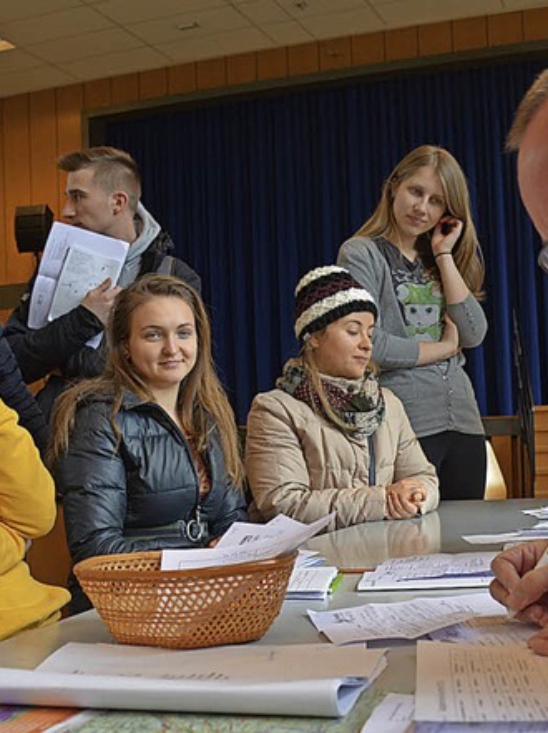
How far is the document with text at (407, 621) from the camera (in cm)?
117.2
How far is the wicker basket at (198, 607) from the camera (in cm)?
104.7
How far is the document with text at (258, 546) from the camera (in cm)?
120.2
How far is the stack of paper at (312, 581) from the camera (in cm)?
139.7
